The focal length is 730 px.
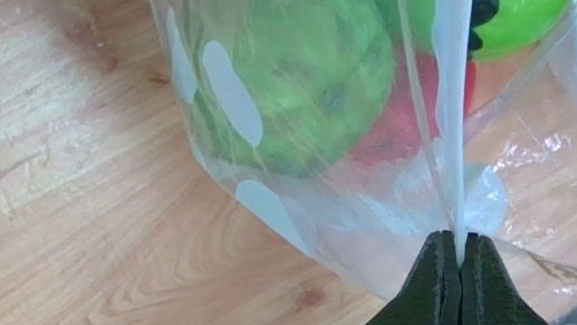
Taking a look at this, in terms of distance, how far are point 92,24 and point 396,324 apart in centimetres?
26.3

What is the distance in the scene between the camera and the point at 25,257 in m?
0.36

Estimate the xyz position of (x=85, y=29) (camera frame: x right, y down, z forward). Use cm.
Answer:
(-8.1, -5.5, 32.9)

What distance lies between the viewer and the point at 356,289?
15.95 inches

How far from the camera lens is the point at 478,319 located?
0.10 meters

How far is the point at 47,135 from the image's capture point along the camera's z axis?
34.0cm

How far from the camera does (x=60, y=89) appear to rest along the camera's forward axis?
1.098ft

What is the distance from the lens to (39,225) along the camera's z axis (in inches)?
13.90

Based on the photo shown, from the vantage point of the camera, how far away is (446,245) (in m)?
0.13

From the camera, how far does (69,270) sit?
36.4 centimetres

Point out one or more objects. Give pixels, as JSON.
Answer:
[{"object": "zipper", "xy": [458, 5]}]

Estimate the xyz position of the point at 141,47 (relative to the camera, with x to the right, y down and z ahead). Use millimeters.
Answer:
(-61, -50, 336)
